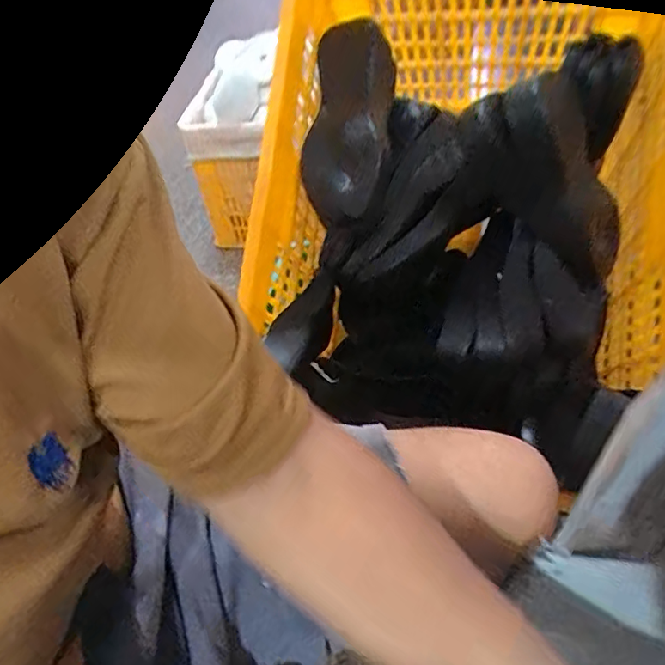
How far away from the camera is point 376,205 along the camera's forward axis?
710 mm

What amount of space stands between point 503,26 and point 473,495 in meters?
0.691

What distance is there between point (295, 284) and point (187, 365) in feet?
1.764

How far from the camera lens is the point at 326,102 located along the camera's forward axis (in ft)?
2.511

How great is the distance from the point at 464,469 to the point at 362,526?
133 mm

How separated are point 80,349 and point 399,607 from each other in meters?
0.200

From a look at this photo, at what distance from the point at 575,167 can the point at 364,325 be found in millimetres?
363

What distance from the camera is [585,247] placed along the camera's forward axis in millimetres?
706

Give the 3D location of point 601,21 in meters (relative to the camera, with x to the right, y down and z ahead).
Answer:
(0.313, -0.362, 0.650)

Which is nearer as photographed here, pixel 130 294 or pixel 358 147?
pixel 130 294

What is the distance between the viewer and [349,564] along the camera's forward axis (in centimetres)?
29.1

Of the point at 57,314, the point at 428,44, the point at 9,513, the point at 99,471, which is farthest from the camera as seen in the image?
the point at 428,44

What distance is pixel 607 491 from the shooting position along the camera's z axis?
0.304 m

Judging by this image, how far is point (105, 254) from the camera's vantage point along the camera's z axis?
0.775 feet

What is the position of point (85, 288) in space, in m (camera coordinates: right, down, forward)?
(-0.101, -0.018, 0.230)

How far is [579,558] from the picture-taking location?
0.362 meters

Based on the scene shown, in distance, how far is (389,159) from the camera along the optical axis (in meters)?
0.699

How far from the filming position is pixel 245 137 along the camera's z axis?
4.874 feet

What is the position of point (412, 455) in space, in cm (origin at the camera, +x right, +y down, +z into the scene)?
(5.9, 9.0, 41.0)

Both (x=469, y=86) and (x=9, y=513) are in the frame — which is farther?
(x=469, y=86)

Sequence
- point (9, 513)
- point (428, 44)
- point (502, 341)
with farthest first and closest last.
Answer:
point (428, 44)
point (502, 341)
point (9, 513)

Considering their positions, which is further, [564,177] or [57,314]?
[564,177]

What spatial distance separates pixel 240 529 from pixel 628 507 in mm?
230
